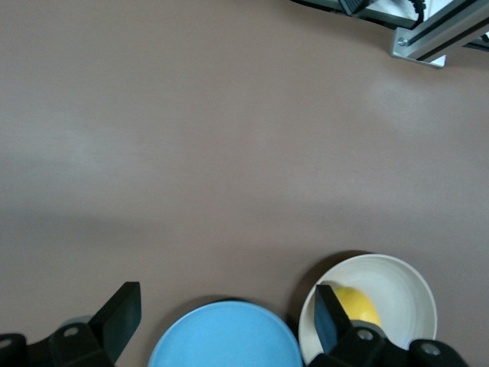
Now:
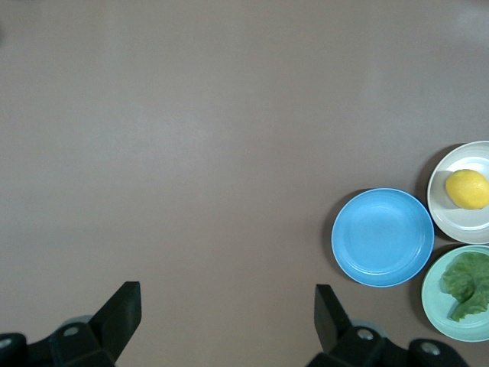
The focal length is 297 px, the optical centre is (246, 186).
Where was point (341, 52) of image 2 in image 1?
[212, 90]
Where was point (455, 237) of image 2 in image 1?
out of view
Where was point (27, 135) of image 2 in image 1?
out of view
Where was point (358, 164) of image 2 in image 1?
[211, 258]
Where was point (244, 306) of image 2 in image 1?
out of view
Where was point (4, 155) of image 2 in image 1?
out of view
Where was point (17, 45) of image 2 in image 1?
out of view
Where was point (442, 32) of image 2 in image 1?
[351, 97]
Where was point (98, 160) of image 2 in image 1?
out of view
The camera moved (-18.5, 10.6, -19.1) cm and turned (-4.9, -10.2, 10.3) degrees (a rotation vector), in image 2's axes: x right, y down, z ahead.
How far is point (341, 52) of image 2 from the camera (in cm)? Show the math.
Match in image 1: (212, 90)
Lens distortion: small
Without the rotation = (212, 90) rotated by (4.9, 10.2, -10.3) degrees = (245, 65)
Parallax in x = 245 - 341 = -96 px
Pixels from centre = 245 - 246 = -1 px
Depth = (focal length * move right - pixels from centre * move ahead) / parallax = (297 * (-18.5) - (-1) * (-19.1)) / (-96) = (-5494.5 - 19.1) / (-96) = -5513.6 / (-96) = 57.4 cm
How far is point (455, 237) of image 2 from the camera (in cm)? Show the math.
Match in image 1: out of view, so can't triangulate
Depth by eye ≈ 57.4 cm
